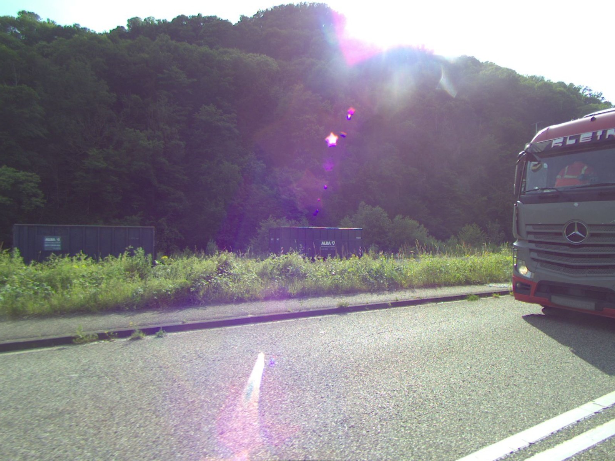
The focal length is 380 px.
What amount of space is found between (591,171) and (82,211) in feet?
248

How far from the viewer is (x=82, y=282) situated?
23.0 feet

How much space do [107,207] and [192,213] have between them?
16.2 metres

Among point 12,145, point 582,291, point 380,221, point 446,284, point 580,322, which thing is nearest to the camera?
point 580,322

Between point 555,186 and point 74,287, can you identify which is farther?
point 555,186

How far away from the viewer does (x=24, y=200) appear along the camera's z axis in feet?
188

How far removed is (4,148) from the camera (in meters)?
64.8

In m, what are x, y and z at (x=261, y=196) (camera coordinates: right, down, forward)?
(-9.60, -6.92, 79.27)

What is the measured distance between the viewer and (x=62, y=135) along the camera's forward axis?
71.1 meters

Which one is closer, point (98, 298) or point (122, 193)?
point (98, 298)

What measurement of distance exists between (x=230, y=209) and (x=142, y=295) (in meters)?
71.1

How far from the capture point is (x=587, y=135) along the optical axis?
23.4 feet

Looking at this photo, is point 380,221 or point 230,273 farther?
point 380,221

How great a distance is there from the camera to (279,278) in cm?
842

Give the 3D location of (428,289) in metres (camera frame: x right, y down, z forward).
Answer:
(2.84, 1.33, 8.90)

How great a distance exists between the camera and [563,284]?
7.27 meters

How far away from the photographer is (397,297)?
7.85 m

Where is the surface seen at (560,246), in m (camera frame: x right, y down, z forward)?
(4.92, 0.30, 7.33)

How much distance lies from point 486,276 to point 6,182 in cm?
6616

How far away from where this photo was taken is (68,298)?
20.7 feet

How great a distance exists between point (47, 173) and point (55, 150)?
5.18 m

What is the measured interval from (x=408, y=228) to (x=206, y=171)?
4847cm

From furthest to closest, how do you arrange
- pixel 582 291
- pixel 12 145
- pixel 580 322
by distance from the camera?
pixel 12 145
pixel 582 291
pixel 580 322
